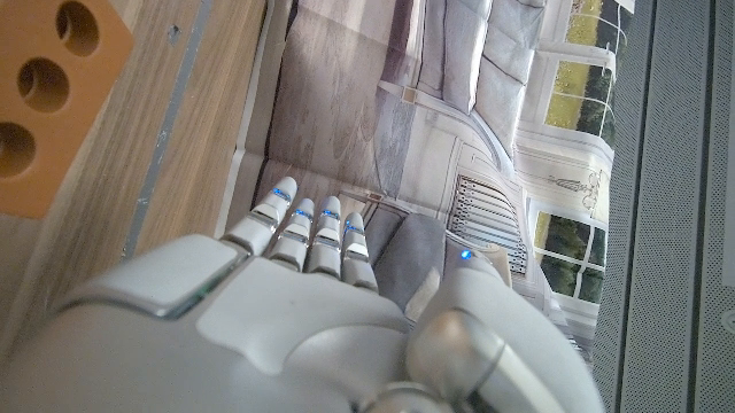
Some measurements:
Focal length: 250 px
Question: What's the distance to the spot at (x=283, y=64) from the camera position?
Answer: 0.426 m

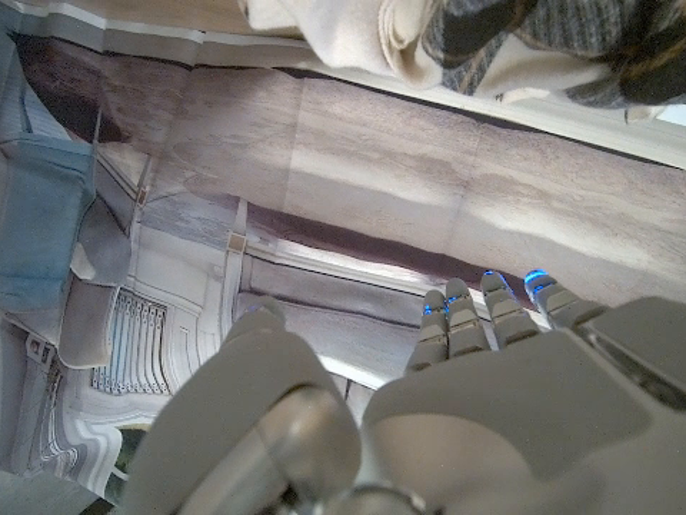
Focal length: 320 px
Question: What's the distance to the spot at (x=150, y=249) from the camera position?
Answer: 0.540 m

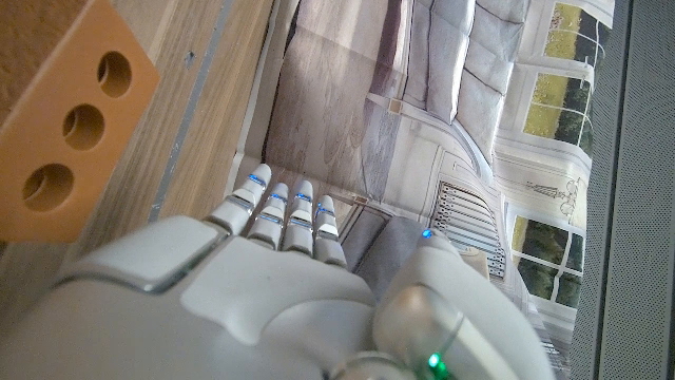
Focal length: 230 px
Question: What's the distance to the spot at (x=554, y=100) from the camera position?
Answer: 0.591 m

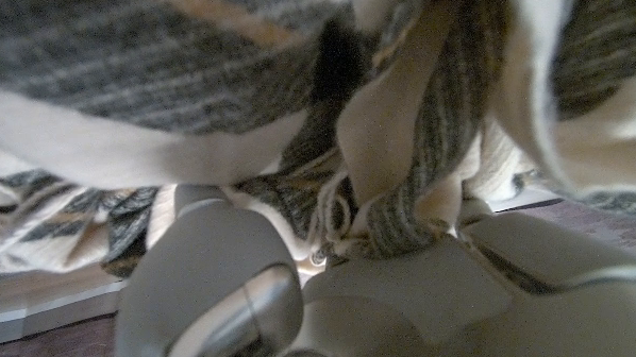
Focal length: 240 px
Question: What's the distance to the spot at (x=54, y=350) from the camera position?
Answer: 0.411 m

